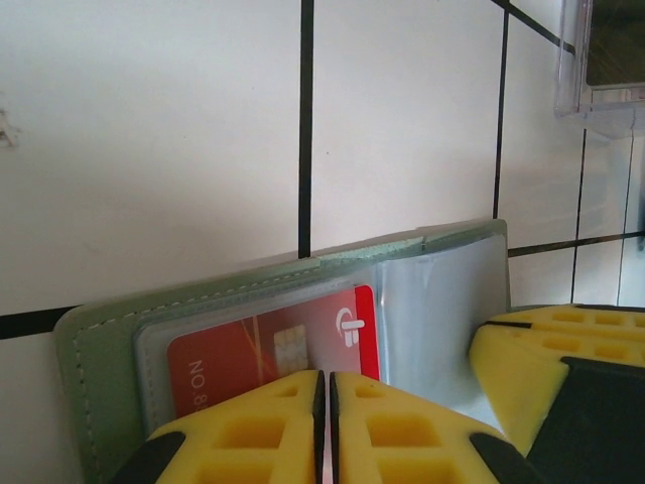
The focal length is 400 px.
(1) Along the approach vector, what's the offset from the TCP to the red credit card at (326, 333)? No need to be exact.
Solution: I'd say 0.01 meters.
